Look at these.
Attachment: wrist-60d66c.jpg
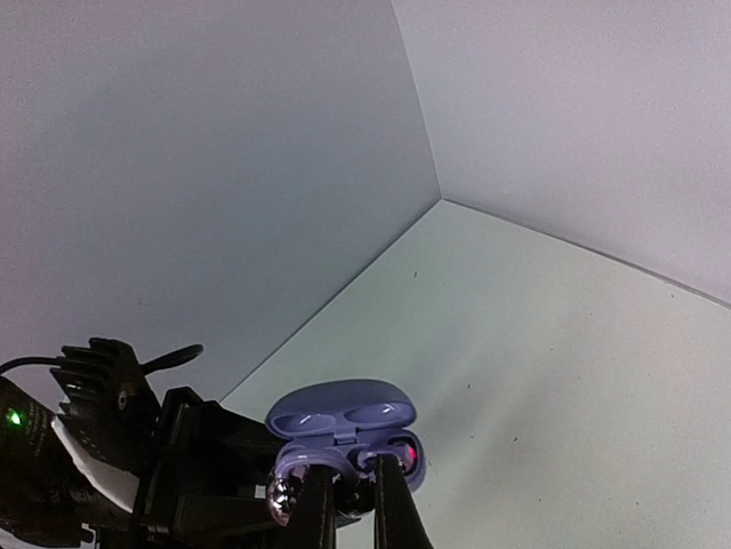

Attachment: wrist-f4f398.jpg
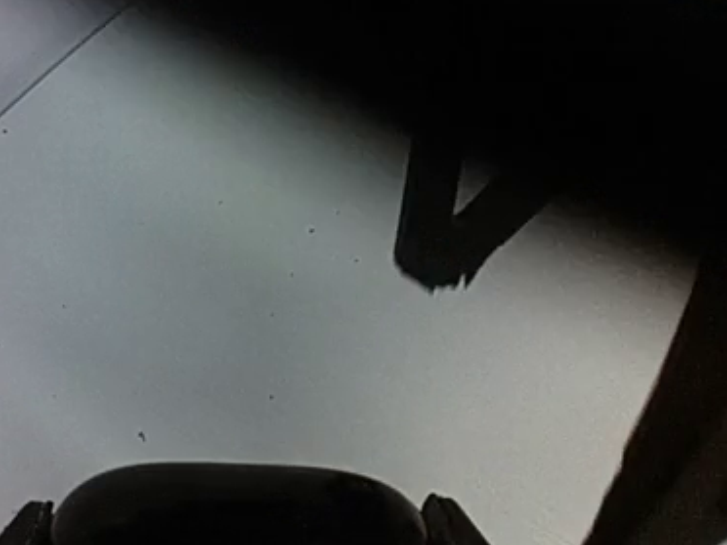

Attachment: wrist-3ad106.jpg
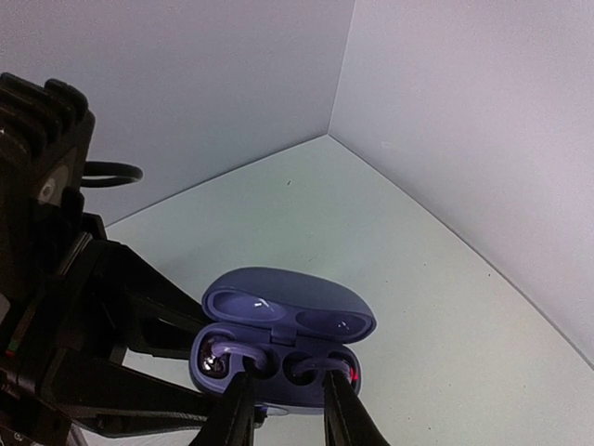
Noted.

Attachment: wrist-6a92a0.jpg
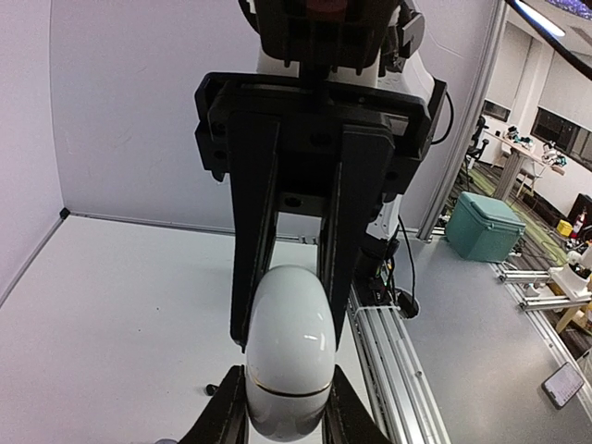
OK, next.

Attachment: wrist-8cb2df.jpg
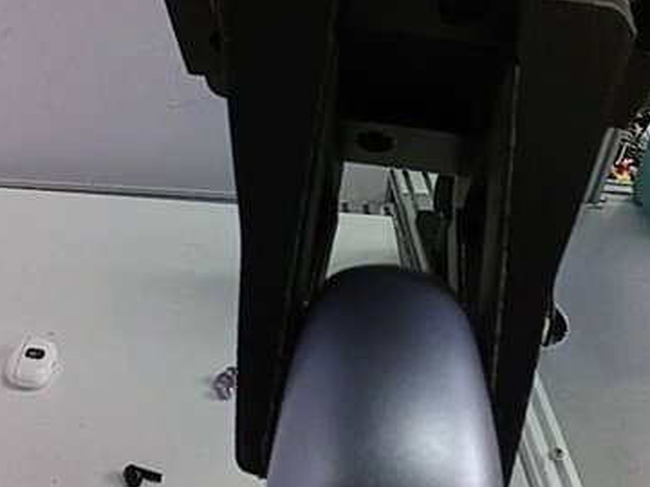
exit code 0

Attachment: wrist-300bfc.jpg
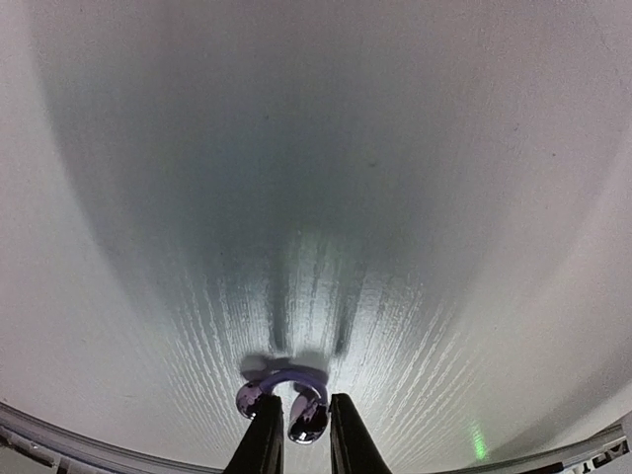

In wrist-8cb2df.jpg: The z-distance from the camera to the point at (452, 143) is 5 inches.
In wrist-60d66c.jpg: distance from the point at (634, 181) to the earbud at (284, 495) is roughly 24 inches
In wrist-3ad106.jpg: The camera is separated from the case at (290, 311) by 4 inches.
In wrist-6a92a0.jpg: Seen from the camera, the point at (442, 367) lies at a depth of 20 inches.
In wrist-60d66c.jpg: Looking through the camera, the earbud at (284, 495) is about 3 inches away.
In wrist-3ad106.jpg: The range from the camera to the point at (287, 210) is 23 inches.
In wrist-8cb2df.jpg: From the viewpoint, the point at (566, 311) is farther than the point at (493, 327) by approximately 23 inches.
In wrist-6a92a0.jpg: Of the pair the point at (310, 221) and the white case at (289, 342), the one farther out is the point at (310, 221).
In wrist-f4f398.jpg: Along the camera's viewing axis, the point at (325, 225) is 18 inches out.
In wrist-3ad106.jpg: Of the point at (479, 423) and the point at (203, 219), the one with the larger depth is the point at (203, 219).
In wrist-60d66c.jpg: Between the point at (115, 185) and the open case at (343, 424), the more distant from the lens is the point at (115, 185).
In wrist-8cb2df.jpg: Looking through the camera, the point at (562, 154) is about 3 inches away.
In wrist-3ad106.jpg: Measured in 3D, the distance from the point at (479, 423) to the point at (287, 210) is 19 inches.
